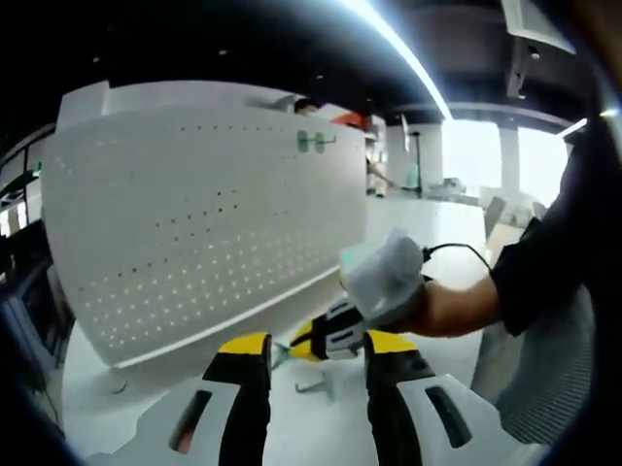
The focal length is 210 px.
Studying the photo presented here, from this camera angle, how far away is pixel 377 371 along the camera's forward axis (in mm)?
71

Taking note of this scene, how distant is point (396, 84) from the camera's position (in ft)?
9.874

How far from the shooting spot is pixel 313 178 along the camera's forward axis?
420 millimetres

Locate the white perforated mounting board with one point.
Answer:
(209,208)

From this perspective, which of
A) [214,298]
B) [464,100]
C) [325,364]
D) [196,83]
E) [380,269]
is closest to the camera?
[380,269]

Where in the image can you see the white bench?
[437, 267]

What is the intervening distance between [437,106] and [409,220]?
14.358ft

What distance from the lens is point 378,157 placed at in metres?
4.304

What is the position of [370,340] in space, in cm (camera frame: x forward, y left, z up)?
(9.7, -3.0, -5.4)

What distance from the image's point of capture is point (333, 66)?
243.4cm

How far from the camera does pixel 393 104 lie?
386.2cm

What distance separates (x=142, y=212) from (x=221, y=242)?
13.5cm

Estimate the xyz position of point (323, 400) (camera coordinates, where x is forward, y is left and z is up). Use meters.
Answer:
(0.192, -0.011, -0.196)

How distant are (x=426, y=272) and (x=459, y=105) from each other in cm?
490.4

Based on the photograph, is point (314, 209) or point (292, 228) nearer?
point (292, 228)

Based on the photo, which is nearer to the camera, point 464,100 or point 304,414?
point 304,414

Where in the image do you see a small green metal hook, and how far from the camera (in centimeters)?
(280, 353), 27.1 centimeters

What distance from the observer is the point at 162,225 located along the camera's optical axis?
0.228m

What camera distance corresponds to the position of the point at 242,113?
0.276 metres

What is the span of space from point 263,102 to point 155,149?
3.070m
